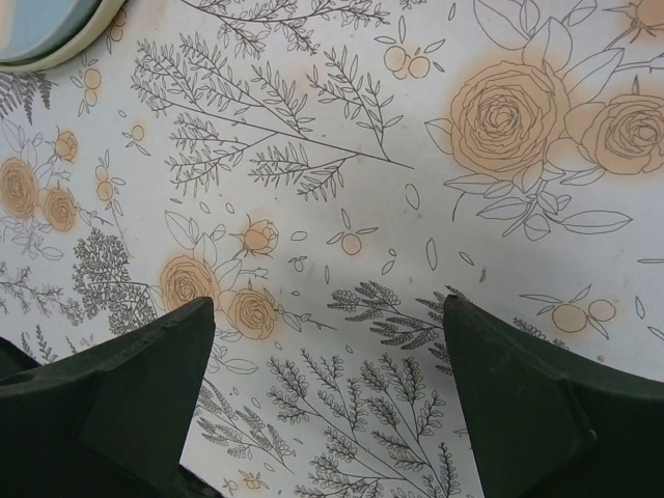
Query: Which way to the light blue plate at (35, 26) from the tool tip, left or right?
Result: Aligning the TCP with the light blue plate requires a shift to the left.
